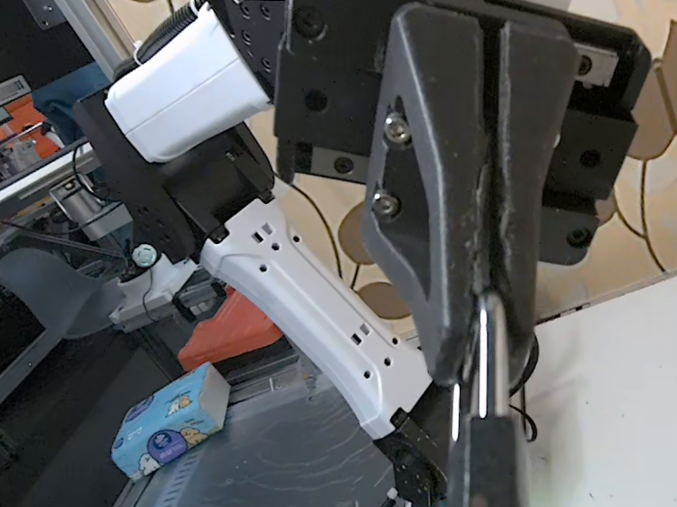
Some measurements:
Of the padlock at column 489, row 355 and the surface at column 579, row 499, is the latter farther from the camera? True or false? true
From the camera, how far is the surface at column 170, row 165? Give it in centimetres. Looks like 47.2 cm.
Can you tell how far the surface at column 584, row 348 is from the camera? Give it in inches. Somewhere near 25.7 in.
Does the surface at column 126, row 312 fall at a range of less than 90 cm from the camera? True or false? false
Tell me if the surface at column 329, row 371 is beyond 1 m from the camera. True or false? false
